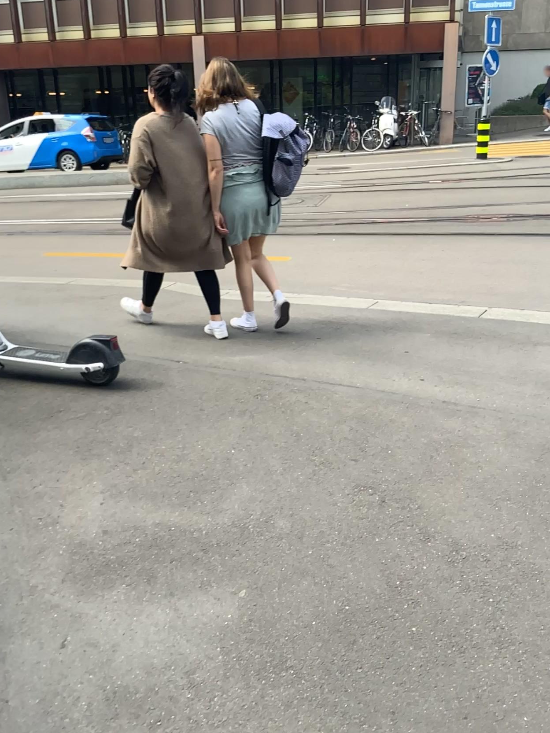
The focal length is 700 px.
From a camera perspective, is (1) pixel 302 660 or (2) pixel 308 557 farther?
(2) pixel 308 557

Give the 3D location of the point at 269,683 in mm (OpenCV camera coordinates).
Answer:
(-15, 812, 1838)

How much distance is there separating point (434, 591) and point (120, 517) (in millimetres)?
1133

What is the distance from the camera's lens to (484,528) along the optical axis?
241 cm

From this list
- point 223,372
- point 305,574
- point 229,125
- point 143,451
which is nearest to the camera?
point 305,574

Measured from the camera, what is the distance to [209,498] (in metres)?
2.67

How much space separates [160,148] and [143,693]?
128 inches

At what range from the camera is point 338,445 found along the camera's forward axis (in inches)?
119

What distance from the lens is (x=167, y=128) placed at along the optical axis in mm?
4221

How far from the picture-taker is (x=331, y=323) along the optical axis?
4688 millimetres

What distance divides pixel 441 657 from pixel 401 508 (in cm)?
71

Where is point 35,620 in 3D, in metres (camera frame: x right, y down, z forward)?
(-0.70, 0.74, 2.09)

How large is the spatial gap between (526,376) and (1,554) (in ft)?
8.52

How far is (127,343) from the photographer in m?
4.48

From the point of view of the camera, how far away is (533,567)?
220 cm

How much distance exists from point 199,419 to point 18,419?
3.01 ft

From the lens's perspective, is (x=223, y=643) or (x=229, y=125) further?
(x=229, y=125)

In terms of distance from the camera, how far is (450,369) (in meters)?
3.78

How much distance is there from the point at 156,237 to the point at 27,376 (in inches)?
45.1

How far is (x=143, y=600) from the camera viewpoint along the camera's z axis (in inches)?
84.8

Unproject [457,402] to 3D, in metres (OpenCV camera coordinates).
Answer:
(0.87, 0.17, 3.37)

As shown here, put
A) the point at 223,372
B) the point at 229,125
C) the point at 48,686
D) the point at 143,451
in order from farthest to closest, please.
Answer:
the point at 229,125, the point at 223,372, the point at 143,451, the point at 48,686

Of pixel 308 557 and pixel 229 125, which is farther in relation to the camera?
pixel 229 125
